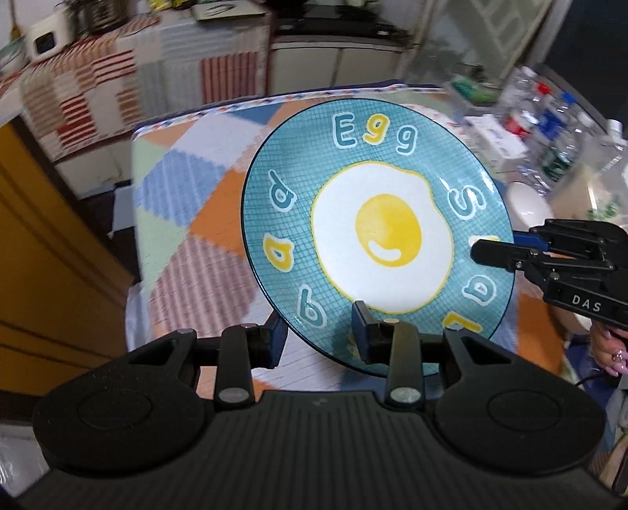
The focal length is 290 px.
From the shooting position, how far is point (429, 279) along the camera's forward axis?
0.18m

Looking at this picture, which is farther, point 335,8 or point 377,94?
point 335,8

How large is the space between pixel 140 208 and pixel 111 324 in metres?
0.27

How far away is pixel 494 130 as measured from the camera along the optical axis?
1.660ft

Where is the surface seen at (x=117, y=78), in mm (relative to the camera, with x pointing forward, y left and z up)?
(806, 785, 639)

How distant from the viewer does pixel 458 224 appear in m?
0.19

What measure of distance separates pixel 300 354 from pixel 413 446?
0.25 metres

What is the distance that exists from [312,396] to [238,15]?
1.20 meters

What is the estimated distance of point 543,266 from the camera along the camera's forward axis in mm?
135

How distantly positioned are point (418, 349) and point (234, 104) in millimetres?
533

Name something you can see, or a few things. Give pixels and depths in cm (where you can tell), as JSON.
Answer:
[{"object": "patchwork tablecloth", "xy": [204, 219], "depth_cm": 34.4}, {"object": "white bowl", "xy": [526, 204]}]

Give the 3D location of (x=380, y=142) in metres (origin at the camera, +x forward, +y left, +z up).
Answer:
(0.197, -0.043, 0.071)

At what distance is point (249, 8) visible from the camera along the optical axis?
89.6cm

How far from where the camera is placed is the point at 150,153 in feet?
1.30

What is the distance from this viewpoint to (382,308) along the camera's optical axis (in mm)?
164

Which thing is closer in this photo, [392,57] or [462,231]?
[462,231]

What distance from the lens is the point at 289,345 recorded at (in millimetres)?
279

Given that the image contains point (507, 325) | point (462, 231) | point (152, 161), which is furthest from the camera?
point (152, 161)
